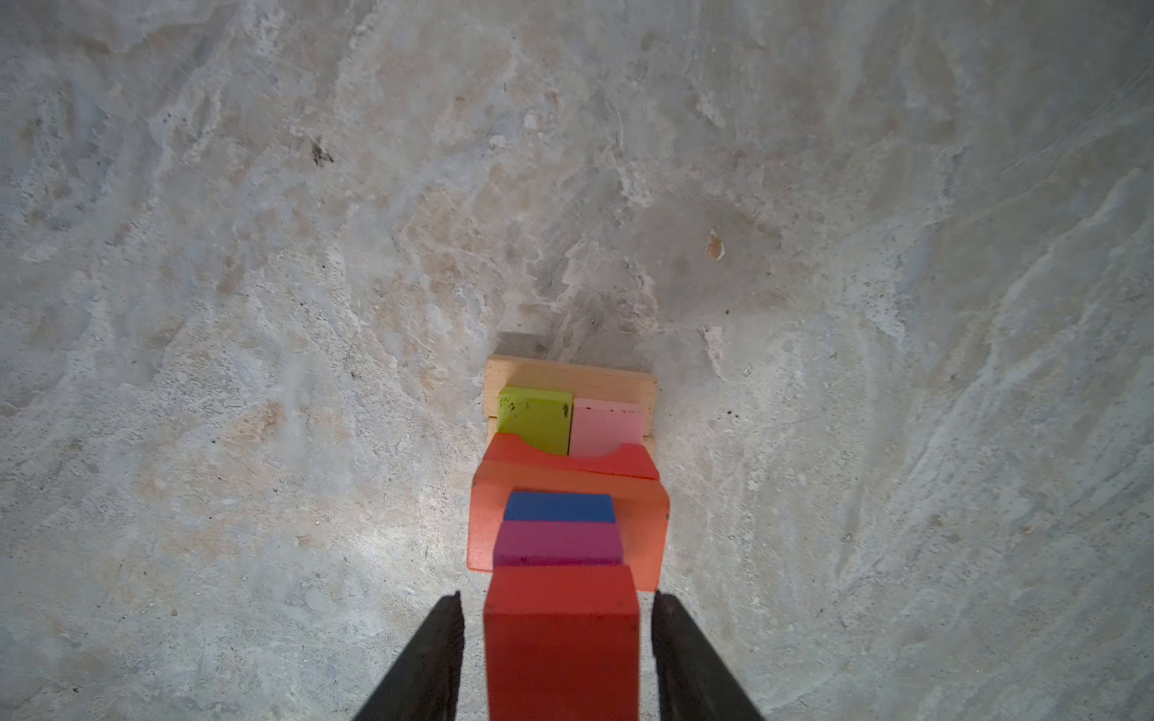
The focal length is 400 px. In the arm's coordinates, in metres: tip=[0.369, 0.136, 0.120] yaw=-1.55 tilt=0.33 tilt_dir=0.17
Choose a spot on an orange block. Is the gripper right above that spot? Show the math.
Orange block: pixel (642, 532)
Going straight down, the gripper lands at: (551, 621)
Gap right in the image: about 0.026 m
Gap up in the image: about 0.006 m
Image right, in the arm's axes = (cos(yaw), sin(yaw)) = (cos(-1.55), sin(-1.55)) = (0.021, -1.000)
Image up, in the arm's axes = (-sin(yaw), cos(yaw)) = (1.000, 0.021)
Move = gap right * image right + gap up * image up = 0.026 * (0.021, -1.000) + 0.006 * (1.000, 0.021) = (0.007, -0.026) m
Goal = tip + move = (0.369, 0.136) + (0.007, -0.026) = (0.376, 0.110) m
Length of the move = sqrt(0.007^2 + (-0.026)^2) = 0.027 m
Lined up (within 0.02 m)? 0.027 >= 0.02, so no
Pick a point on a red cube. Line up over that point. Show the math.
Red cube: pixel (562, 631)
Going straight down, the gripper lands at: (551, 621)
Gap right in the image: about 0.003 m
Gap up in the image: about 0.010 m (measured in the arm's xy plane; from this camera angle, the point appears below the landing spot)
Image right, in the arm's axes = (cos(yaw), sin(yaw)) = (cos(-1.55), sin(-1.55)) = (0.021, -1.000)
Image up, in the arm's axes = (-sin(yaw), cos(yaw)) = (1.000, 0.021)
Move = gap right * image right + gap up * image up = 0.003 * (0.021, -1.000) + 0.010 * (1.000, 0.021) = (0.010, -0.003) m
Goal = tip + move = (0.369, 0.136) + (0.010, -0.003) = (0.379, 0.133) m
Length of the move = sqrt(0.010^2 + (-0.003)^2) = 0.010 m
Lined up before the move (within 0.02 m)? 0.010 < 0.02, so yes
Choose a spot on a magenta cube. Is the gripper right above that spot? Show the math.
Magenta cube: pixel (557, 542)
Going straight down, the gripper lands at: (551, 621)
Gap right in the image: about 0.001 m
Gap up in the image: about 0.016 m
Image right, in the arm's axes = (cos(yaw), sin(yaw)) = (cos(-1.55), sin(-1.55)) = (0.021, -1.000)
Image up, in the arm's axes = (-sin(yaw), cos(yaw)) = (1.000, 0.021)
Move = gap right * image right + gap up * image up = 0.001 * (0.021, -1.000) + 0.016 * (1.000, 0.021) = (0.016, -0.001) m
Goal = tip + move = (0.369, 0.136) + (0.016, -0.001) = (0.385, 0.135) m
Length of the move = sqrt(0.016^2 + (-0.001)^2) = 0.016 m
Lined up (within 0.02 m)? 0.016 < 0.02, so yes
